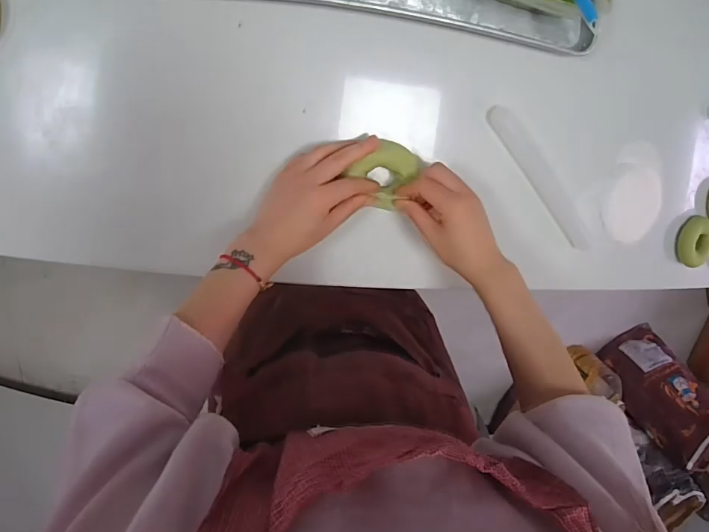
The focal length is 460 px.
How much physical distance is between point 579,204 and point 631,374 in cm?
118.6

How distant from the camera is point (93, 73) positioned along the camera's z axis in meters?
0.418

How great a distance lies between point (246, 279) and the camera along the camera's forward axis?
0.416 metres

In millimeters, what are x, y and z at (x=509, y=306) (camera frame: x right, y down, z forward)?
(146, 40, 418)

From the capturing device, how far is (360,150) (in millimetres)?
452

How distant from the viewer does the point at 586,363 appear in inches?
57.72

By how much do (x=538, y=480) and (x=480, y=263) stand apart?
217mm

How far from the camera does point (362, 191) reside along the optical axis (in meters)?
0.461

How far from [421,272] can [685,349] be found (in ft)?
6.250

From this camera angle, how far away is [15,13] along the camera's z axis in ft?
1.215

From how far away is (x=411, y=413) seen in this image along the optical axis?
416 mm

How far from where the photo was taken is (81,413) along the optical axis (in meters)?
0.289

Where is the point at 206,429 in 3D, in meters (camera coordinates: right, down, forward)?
(-0.105, 0.121, 0.307)

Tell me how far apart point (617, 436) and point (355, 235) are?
1.122 feet

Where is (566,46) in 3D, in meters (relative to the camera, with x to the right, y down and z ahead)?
(0.257, -0.253, 0.460)

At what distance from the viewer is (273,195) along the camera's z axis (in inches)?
17.40
